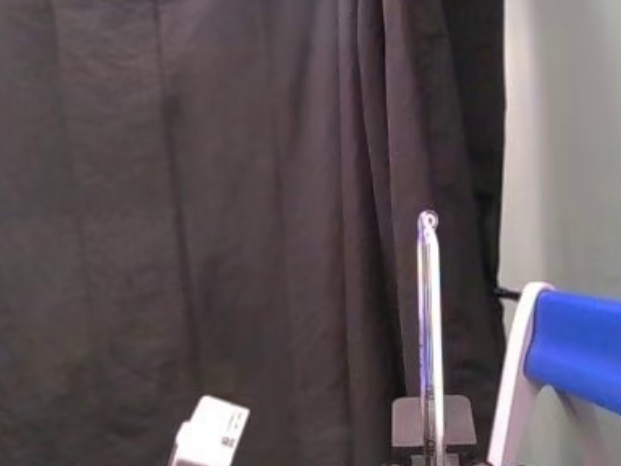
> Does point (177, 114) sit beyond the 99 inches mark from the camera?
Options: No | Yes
No
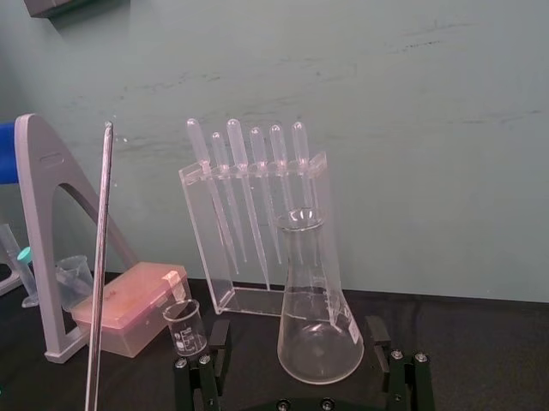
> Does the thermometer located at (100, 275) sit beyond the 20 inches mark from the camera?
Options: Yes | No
No
